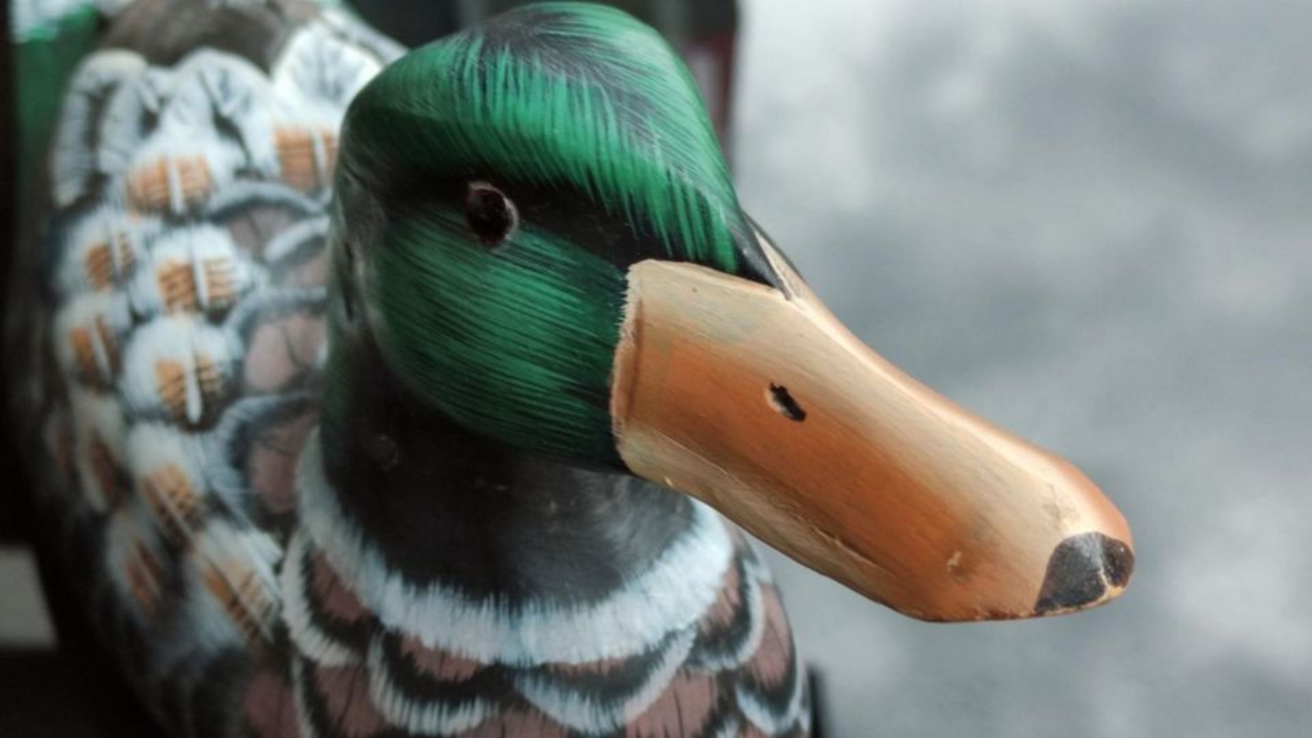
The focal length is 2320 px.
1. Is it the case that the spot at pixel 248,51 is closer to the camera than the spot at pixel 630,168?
no
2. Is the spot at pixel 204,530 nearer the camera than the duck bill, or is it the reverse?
the duck bill
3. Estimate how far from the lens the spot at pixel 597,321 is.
238 mm
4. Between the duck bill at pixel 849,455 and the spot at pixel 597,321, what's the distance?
29 mm
